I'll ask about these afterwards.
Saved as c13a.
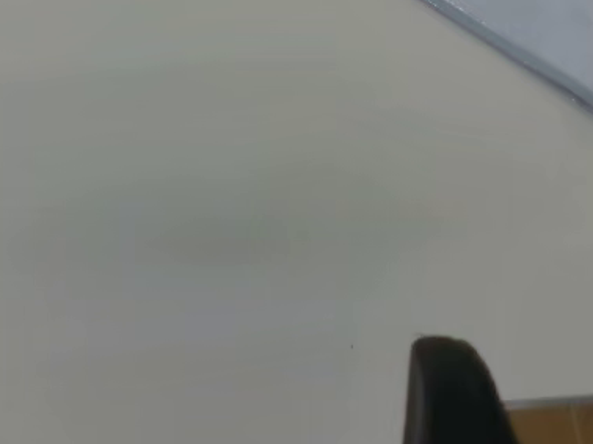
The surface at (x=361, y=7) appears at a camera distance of 21.8 inches.
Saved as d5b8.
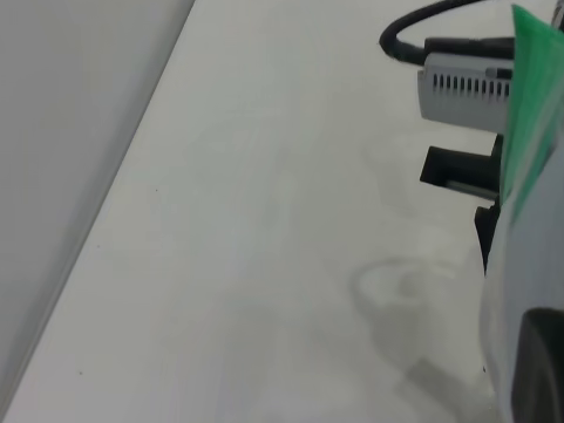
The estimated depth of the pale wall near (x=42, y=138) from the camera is 18.4 inches.
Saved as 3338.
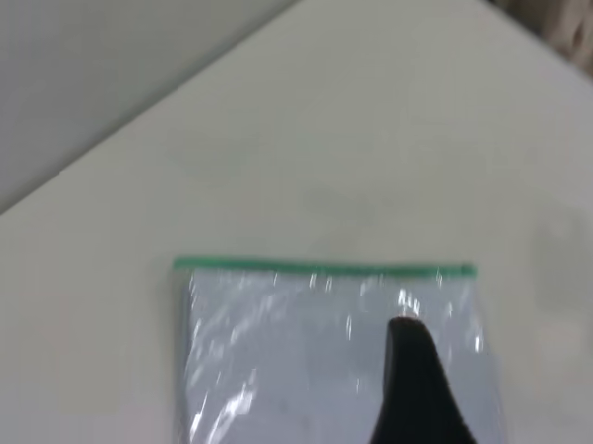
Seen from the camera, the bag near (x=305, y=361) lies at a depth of 19.8 inches.
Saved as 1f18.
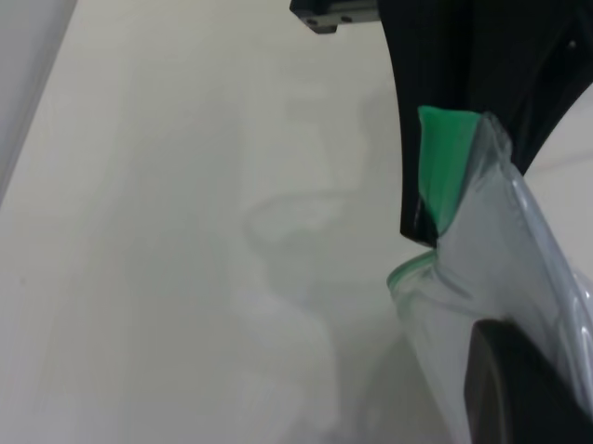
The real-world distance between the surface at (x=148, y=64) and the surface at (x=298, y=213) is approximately 7.6 inches.
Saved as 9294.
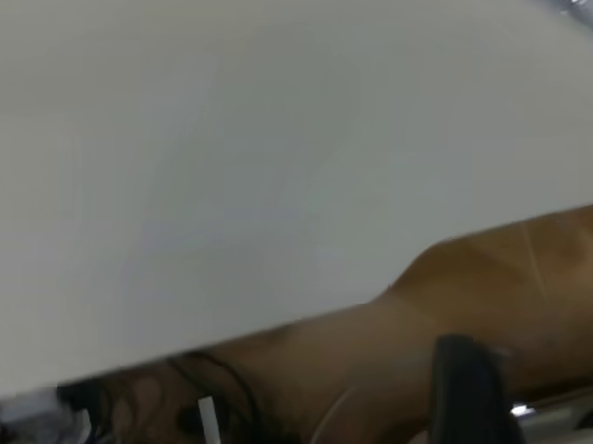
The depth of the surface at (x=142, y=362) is 17.8 inches.
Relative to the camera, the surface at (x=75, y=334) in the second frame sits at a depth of 17.4 inches.
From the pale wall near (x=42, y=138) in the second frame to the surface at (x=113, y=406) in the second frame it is 6.9 inches.
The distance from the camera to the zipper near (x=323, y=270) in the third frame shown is 21.4 inches.
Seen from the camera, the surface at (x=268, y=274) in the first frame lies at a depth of 19.2 inches.
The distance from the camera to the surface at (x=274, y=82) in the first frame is 21.0 inches.
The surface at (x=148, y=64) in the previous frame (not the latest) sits 18.5 inches from the camera.
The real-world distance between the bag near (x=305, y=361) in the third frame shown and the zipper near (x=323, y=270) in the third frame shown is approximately 3.5 inches.
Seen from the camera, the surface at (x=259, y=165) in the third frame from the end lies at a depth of 22.9 inches.
